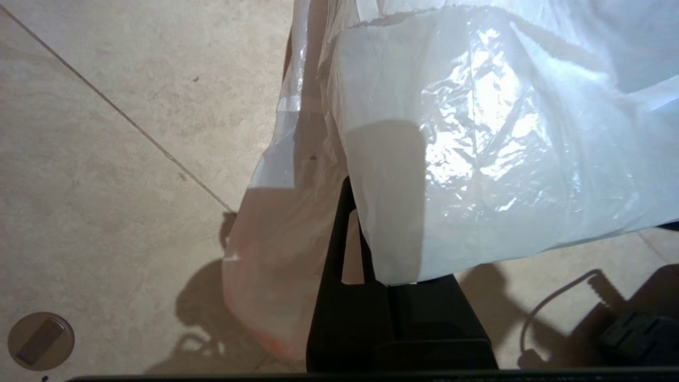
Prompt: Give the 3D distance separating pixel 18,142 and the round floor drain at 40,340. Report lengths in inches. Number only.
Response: 7.5

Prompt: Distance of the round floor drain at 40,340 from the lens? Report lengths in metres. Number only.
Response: 0.334

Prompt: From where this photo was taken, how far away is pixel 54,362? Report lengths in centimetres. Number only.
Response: 33.7

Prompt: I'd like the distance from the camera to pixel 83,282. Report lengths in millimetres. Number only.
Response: 343

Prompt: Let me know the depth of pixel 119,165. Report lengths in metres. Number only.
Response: 0.348

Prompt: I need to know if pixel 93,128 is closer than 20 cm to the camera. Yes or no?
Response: no

